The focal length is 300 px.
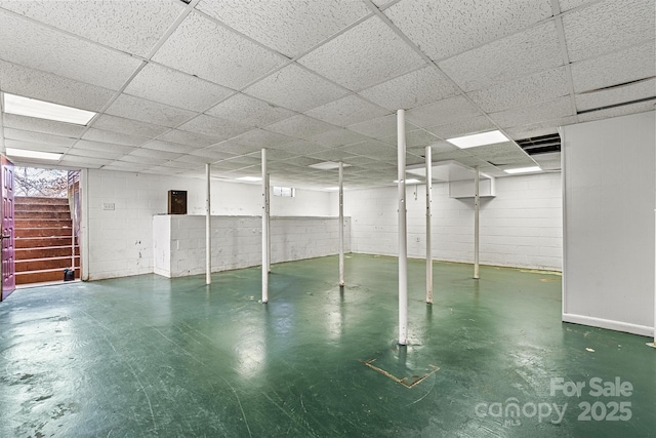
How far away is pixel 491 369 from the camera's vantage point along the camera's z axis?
8.04 feet

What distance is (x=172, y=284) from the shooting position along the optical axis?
5727 mm

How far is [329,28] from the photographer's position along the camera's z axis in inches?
67.0

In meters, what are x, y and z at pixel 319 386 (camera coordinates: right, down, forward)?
(-0.07, 1.25, 2.23)

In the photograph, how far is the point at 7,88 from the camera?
2428mm

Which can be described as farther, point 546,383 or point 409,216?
point 409,216

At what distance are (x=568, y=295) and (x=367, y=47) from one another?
3.69 metres

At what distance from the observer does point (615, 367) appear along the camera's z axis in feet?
8.13

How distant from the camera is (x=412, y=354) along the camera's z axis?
275 cm

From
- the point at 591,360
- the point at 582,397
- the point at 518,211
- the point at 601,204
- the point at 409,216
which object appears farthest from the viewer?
the point at 409,216

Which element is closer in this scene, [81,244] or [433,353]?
[433,353]

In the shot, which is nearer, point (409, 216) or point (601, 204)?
point (601, 204)

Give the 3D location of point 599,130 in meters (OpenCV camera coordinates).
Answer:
(3.04, -0.99, 3.33)

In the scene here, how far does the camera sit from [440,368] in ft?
8.13

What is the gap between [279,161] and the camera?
223 inches

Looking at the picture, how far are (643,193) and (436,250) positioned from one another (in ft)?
19.4

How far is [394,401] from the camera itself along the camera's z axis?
2027mm

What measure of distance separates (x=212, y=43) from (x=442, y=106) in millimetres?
2091

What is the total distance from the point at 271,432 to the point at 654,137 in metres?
4.41

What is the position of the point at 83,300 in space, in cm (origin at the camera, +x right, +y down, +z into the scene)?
(-386, 128, 469)

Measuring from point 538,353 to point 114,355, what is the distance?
3925 millimetres

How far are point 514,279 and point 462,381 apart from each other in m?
4.65

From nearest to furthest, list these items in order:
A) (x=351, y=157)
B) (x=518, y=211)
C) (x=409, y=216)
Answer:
(x=351, y=157), (x=518, y=211), (x=409, y=216)
